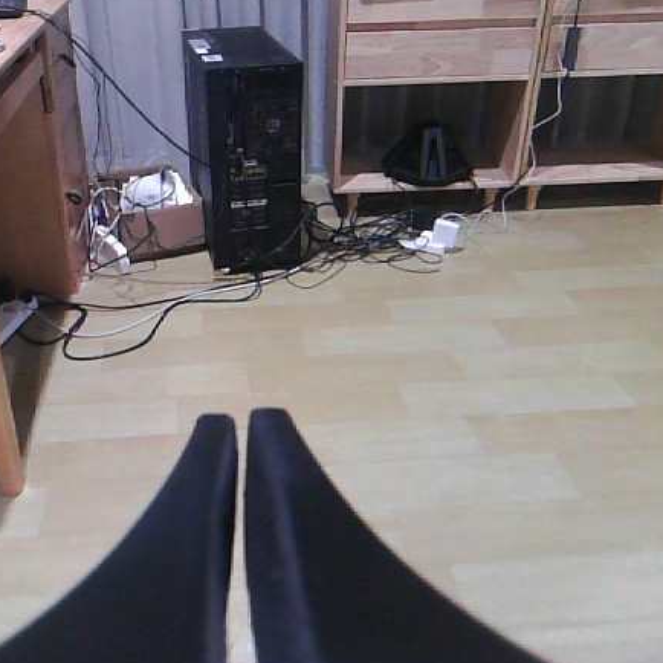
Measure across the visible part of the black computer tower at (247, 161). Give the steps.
True size ≈ 72.2 cm
Opposite edges: (241, 27), (252, 270)
Apparent size = √((252 − 241)² + (270 − 27)²) = 243 px
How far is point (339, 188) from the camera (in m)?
2.42
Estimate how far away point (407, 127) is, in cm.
268.3
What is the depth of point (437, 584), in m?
1.20
